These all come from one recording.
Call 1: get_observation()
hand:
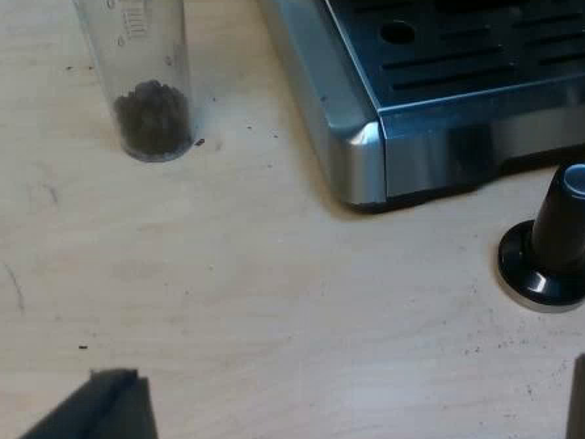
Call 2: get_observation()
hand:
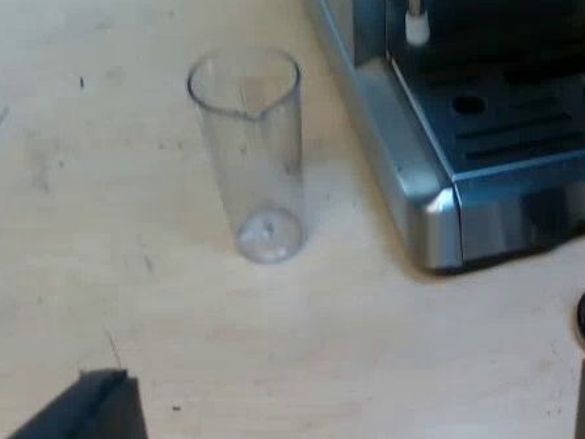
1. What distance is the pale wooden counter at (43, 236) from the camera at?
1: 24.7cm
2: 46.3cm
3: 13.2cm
2: 46.3cm
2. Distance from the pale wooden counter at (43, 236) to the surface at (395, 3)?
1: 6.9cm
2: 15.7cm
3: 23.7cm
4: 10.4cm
3: 23.7cm
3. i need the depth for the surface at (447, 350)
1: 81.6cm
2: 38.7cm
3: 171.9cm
2: 38.7cm
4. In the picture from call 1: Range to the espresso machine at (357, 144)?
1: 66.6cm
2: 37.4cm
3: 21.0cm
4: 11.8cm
2: 37.4cm
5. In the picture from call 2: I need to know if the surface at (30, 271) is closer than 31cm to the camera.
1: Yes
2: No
2: No
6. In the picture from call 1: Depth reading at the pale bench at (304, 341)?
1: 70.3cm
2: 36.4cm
2: 36.4cm
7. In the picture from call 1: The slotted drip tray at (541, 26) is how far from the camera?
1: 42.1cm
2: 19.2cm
1: 42.1cm
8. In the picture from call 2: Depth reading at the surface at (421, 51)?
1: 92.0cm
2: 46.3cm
2: 46.3cm
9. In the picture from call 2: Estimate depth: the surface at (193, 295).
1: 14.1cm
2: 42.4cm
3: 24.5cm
2: 42.4cm
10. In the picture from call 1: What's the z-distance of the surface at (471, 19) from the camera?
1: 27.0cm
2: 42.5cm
2: 42.5cm
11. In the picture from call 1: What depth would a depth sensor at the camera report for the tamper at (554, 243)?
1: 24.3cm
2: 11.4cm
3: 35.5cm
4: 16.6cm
3: 35.5cm
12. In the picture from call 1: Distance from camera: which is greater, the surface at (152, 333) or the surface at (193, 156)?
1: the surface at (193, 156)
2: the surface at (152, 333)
1: the surface at (193, 156)
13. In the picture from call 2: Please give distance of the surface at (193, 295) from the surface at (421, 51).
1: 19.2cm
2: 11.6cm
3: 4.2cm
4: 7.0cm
1: 19.2cm
